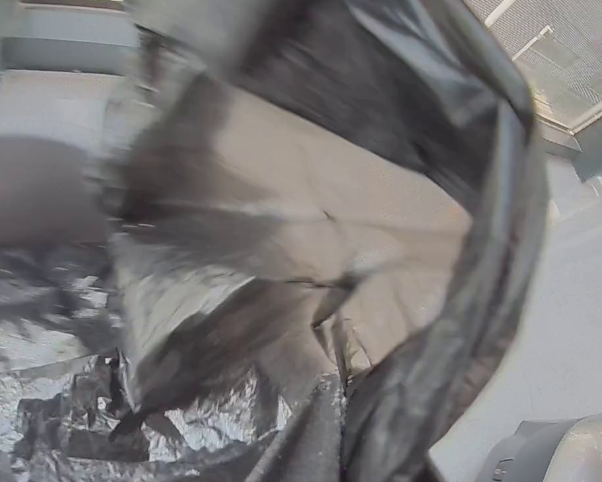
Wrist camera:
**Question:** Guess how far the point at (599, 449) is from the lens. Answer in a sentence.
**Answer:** The photo places the point at (599, 449) at a depth of 21.9 centimeters.

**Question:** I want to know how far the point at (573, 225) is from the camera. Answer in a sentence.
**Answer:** From the lens, the point at (573, 225) is about 73.9 centimeters away.

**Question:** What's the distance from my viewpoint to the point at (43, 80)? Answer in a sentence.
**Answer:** Looking through the camera, the point at (43, 80) is about 34.8 centimeters away.

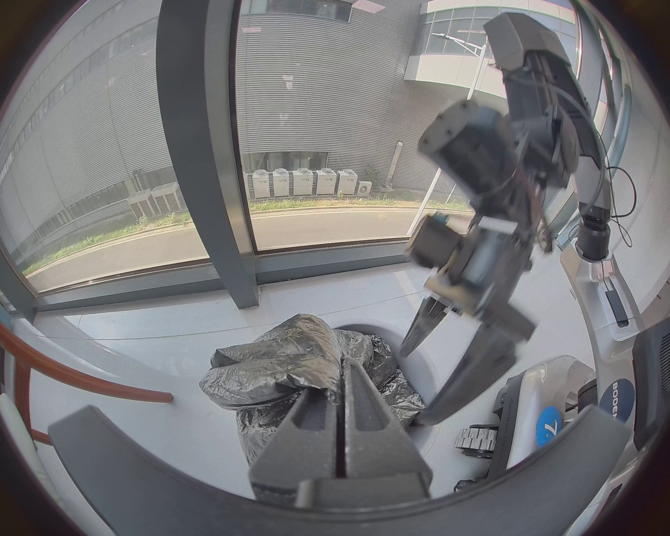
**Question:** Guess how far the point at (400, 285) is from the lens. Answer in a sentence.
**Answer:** The photo places the point at (400, 285) at a depth of 60.8 centimeters.

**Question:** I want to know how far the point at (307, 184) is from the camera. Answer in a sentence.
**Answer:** From the lens, the point at (307, 184) is about 43.0 centimeters away.

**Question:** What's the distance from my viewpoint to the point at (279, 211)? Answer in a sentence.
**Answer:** Looking through the camera, the point at (279, 211) is about 46.0 centimeters away.

